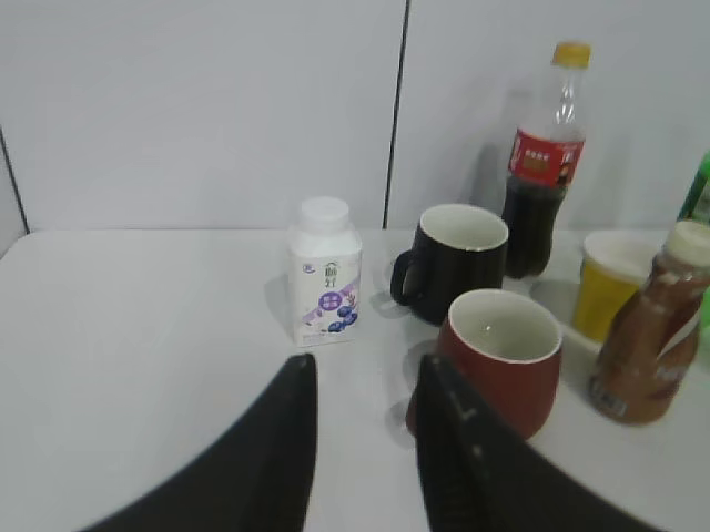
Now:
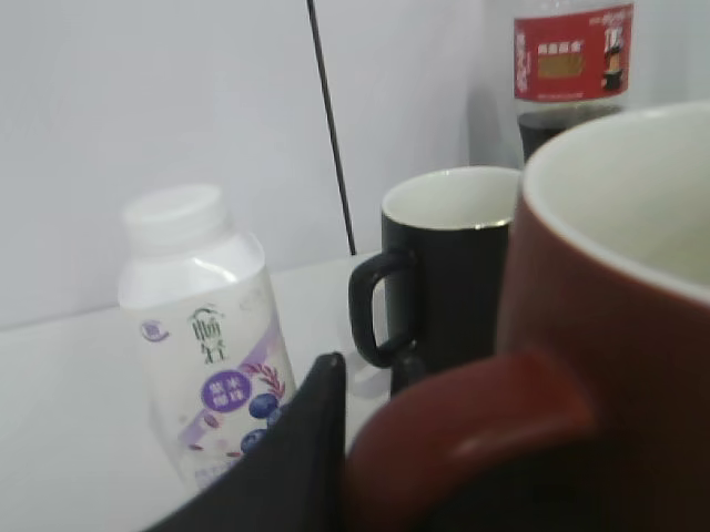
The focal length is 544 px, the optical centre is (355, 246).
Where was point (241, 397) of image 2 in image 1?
[335, 305]
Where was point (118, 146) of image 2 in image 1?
[262, 136]
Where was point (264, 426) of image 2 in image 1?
[341, 321]
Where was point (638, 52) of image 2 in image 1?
[596, 145]
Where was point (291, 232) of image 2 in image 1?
[350, 208]
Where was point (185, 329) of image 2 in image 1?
[322, 270]
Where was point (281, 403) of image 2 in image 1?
[352, 312]
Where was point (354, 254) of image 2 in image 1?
[384, 228]
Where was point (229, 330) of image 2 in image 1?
[340, 274]
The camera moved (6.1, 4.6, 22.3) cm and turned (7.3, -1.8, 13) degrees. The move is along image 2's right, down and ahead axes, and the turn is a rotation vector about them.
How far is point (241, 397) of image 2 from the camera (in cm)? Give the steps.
In image 1: (335, 305)
Lens distortion: small
Without the rotation = (335, 305) rotated by (-7.3, 1.8, -13) degrees = (374, 377)
Disparity in x = 374 − 241 = 133 px
Pixels from centre = 374 − 355 = 19 px
Depth = (focal length × move right − pixels from centre × move ahead) ÷ disparity = (544 × 6.1 − 19 × 22.3) ÷ 133 = (3318.4 − 423.7) ÷ 133 = 2894.7 ÷ 133 = 21.8 cm
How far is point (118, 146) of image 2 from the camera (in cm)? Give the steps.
In image 1: (262, 136)
Lens distortion: small
Without the rotation = (262, 136) rotated by (-7.3, 1.8, -13) degrees = (266, 228)
Disparity in x = 266 − 118 = 148 px
Pixels from centre = 266 − 355 = -89 px
Depth = (focal length × move right − pixels from centre × move ahead) ÷ disparity = (544 × 6.1 − (-89) × 22.3) ÷ 148 = (3318.4 − (-1984.7)) ÷ 148 = 5303.1 ÷ 148 = 35.8 cm
